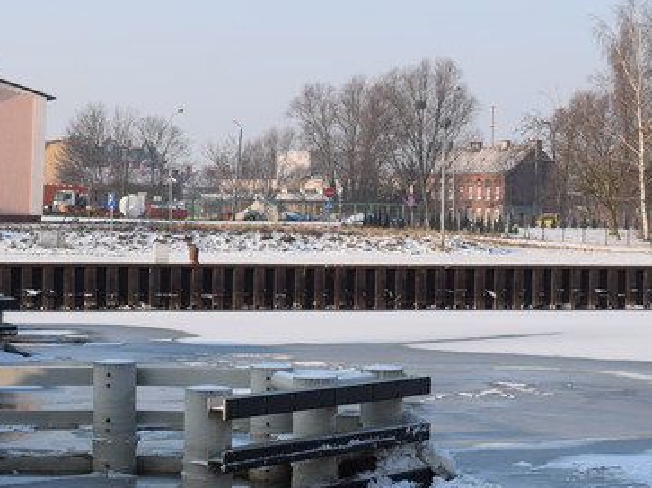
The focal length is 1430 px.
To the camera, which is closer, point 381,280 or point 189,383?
point 189,383

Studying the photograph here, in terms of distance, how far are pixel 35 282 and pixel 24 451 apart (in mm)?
22911

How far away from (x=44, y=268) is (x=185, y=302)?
3732mm

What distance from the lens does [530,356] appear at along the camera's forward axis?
25.1m

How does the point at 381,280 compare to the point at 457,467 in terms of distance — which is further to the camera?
the point at 381,280

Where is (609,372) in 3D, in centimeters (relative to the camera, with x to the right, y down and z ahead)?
(444, 201, 2262)

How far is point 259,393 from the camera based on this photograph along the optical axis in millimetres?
11397

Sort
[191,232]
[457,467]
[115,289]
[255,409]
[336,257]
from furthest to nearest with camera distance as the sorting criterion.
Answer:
[191,232]
[336,257]
[115,289]
[457,467]
[255,409]

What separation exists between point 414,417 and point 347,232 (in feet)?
207

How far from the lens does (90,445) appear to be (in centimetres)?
1420

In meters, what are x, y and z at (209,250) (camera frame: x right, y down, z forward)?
(-5.21, 0.28, 63.92)

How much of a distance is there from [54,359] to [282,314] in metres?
13.2

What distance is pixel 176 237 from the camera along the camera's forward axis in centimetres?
6792

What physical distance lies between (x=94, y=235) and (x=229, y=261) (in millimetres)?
13008

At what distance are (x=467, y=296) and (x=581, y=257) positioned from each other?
28.3 meters

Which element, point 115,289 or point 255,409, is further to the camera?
point 115,289

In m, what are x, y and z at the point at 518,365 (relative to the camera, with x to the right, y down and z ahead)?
(3.11, 1.97, 23.36)

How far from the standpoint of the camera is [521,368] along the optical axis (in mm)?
22760

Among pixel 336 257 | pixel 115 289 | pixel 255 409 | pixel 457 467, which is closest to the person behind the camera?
pixel 255 409

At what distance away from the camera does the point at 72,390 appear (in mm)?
18189

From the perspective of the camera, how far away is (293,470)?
1234 centimetres

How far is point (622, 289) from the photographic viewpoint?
4267 cm

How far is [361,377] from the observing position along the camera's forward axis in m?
13.0
